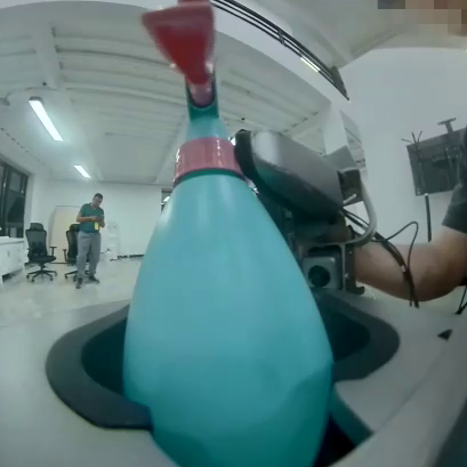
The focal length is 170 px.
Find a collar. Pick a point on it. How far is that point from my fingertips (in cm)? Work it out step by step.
Where the fingertips would meet: at (241, 291), depth ≈ 11.0 cm
Collar: at (204, 159), depth ≈ 7.1 cm
Forward = object depth - fingertip depth = 7.1 - 11.0 = -3.9 cm
Right of the fingertips ≈ -1.8 cm
Down from the fingertips ≈ -7.6 cm
Straight-line distance = sqrt(forward^2 + right^2 + down^2) = sqrt((-3.9)^2 + (-1.8)^2 + (-7.6)^2) = 8.7 cm
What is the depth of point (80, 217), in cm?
212.0
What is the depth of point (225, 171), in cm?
7.0
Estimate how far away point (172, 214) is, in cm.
6.1
